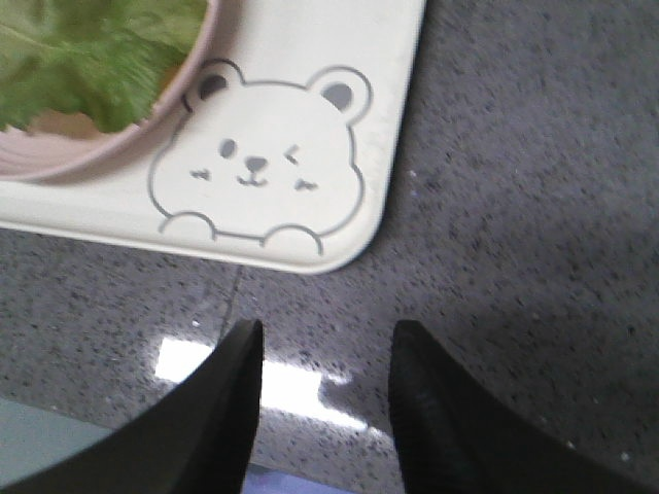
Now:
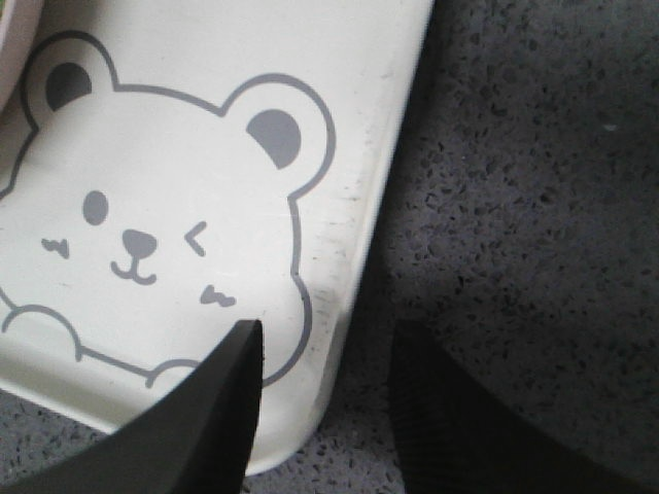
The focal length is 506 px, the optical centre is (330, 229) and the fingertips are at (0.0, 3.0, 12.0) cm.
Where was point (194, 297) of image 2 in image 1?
[291, 188]
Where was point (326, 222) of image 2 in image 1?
[370, 135]
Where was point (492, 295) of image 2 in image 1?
[466, 159]
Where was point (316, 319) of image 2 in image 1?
[367, 186]
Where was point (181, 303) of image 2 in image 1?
[283, 192]
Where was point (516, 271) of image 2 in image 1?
[477, 144]
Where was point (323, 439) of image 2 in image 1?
[376, 259]
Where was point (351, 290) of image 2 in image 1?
[387, 167]
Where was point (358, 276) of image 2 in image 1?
[391, 158]
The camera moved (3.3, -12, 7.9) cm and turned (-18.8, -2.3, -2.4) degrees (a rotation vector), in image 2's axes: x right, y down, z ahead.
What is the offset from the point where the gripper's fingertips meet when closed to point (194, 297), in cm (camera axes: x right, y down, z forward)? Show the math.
In image 1: (291, 188)
Lens distortion: small
Without the rotation = (291, 188) rotated by (18.8, 2.3, 2.4) degrees = (315, 9)
Parallax in y = 9 - 297 = -288 px
Pixels from centre = 9 - 229 = -220 px
Depth = (focal length * move down - pixels from centre * move ahead) / parallax = (506 * (-12) - (-220) * 7.9) / (-288) = (-6072 - (-1738)) / (-288) = -4334 / (-288) = 15.0 cm
Right of the camera = (x - centre x) * depth / focal length = (194 - 330) * 15.0 / 506 = -4.0 cm
Down from the camera = (y - centre y) * depth / focal length = (297 - 229) * 15.0 / 506 = 2.0 cm
From the fingertips = (right, down, depth) - fingertips = (-4.0, 2.0, 15.0) - (0.0, 3.0, 12.0) = (-4.0, -1.0, 3.0) cm
If I closed now, would that point be between the fingertips? no
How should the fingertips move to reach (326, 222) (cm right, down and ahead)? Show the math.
In image 1: (370, 135)
Lens distortion: small
Without the rotation = (370, 135) rotated by (18.8, 2.3, 2.4) degrees = (405, -54)
Parallax in y = -54 - 222 = -276 px
Pixels from centre = -54 - 229 = -283 px
Depth = (focal length * move down - pixels from centre * move ahead) / parallax = (506 * (-12) - (-283) * 7.9) / (-276) = (-6072 - (-2235.7)) / (-276) = -3836.3 / (-276) = 13.9 cm
Right of the camera = (x - centre x) * depth / focal length = (326 - 330) * 13.9 / 506 = -0.1 cm
Down from the camera = (y - centre y) * depth / focal length = (222 - 229) * 13.9 / 506 = -0.2 cm
From the fingertips = (right, down, depth) - fingertips = (-0.1, -0.2, 13.9) - (0.0, 3.0, 12.0) = (-0.1, -3.2, 1.9) cm
If I closed now, would that point be between the fingertips? no
